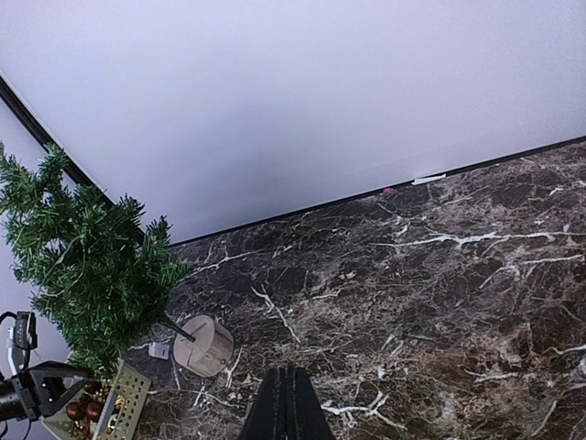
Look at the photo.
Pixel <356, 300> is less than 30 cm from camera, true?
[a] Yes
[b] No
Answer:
[b] No
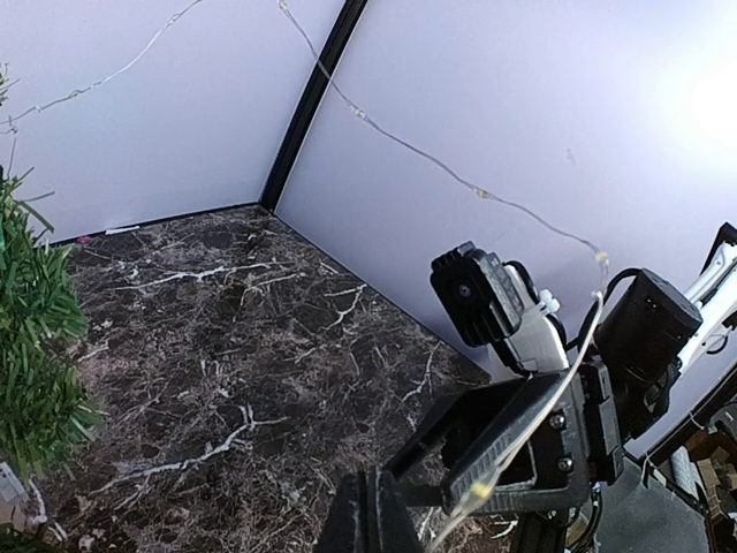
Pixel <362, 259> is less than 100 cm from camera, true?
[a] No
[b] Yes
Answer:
[b] Yes
